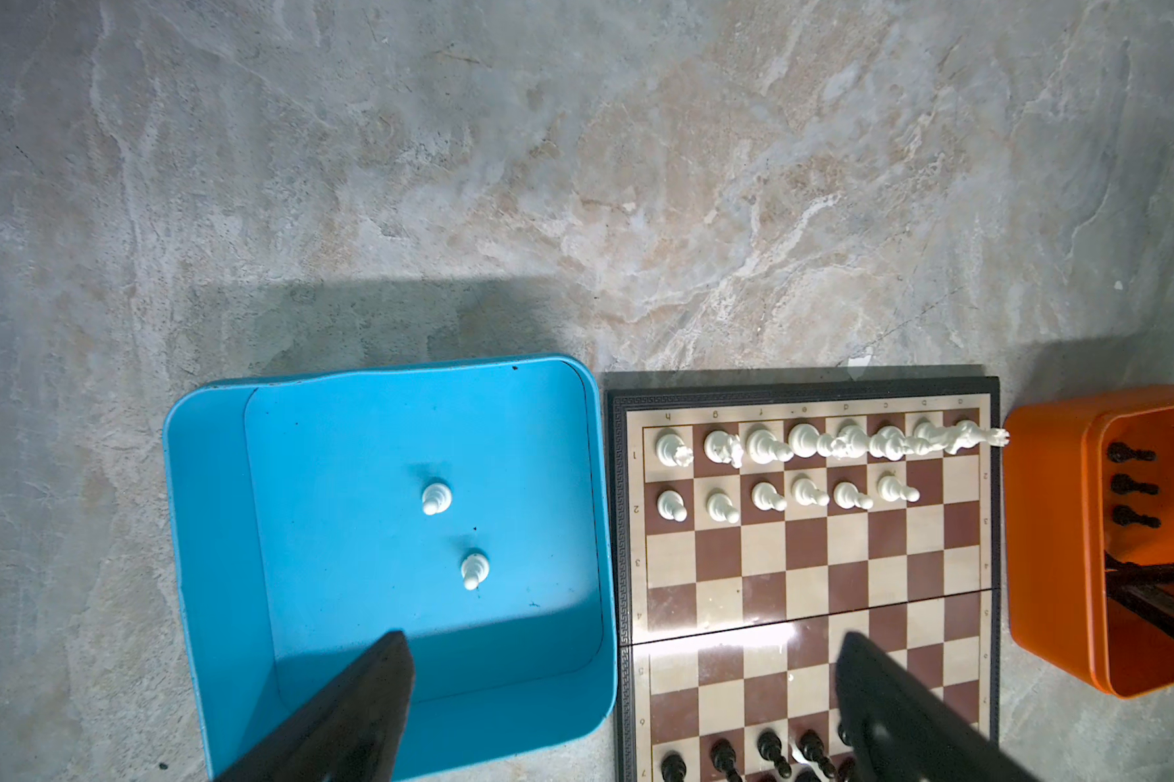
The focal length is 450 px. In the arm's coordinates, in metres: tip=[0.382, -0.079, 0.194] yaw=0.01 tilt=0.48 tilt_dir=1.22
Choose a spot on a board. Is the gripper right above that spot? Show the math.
Board: pixel (743, 599)
Where the gripper would land: (565, 481)
Offset right in the picture ~ 0.112 m
Offset up in the picture ~ -0.073 m
Picture right, in the arm's axes = (cos(yaw), sin(yaw)) = (cos(0.01), sin(0.01)) = (1.000, 0.010)
Picture up, in the arm's axes = (-sin(yaw), cos(yaw)) = (-0.010, 1.000)
Move = offset right * picture right + offset up * picture up = 0.112 * (1.000, 0.010) + (-0.073) * (-0.010, 1.000) = (0.113, -0.072) m
New position = tip + move = (0.382, -0.079) + (0.113, -0.072) = (0.495, -0.151) m
Length of the move = sqrt(0.113**2 + (-0.072)**2) = 0.134 m
Lined up (within 0.02 m)? 0.134 >= 0.02, so no
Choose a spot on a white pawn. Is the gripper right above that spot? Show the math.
White pawn: pixel (765, 498)
Where the gripper would land: (565, 481)
Offset right in the picture ~ 0.121 m
Offset up in the picture ~ -0.010 m
Picture right, in the arm's axes = (cos(yaw), sin(yaw)) = (cos(0.01), sin(0.01)) = (1.000, 0.010)
Picture up, in the arm's axes = (-sin(yaw), cos(yaw)) = (-0.010, 1.000)
Move = offset right * picture right + offset up * picture up = 0.121 * (1.000, 0.010) + (-0.010) * (-0.010, 1.000) = (0.121, -0.009) m
New position = tip + move = (0.382, -0.079) + (0.121, -0.009) = (0.503, -0.088) m
Length of the move = sqrt(0.121**2 + (-0.009)**2) = 0.121 m
Lined up (within 0.02 m)? 0.121 >= 0.02, so no
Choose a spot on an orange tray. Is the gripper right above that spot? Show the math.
Orange tray: pixel (1076, 629)
Where the gripper would land: (565, 481)
Offset right in the picture ~ 0.344 m
Offset up in the picture ~ -0.102 m
Picture right, in the arm's axes = (cos(yaw), sin(yaw)) = (cos(0.01), sin(0.01)) = (1.000, 0.010)
Picture up, in the arm's axes = (-sin(yaw), cos(yaw)) = (-0.010, 1.000)
Move = offset right * picture right + offset up * picture up = 0.344 * (1.000, 0.010) + (-0.102) * (-0.010, 1.000) = (0.345, -0.099) m
New position = tip + move = (0.382, -0.079) + (0.345, -0.099) = (0.727, -0.178) m
Length of the move = sqrt(0.345**2 + (-0.099)**2) = 0.359 m
Lined up (within 0.02 m)? 0.359 >= 0.02, so no
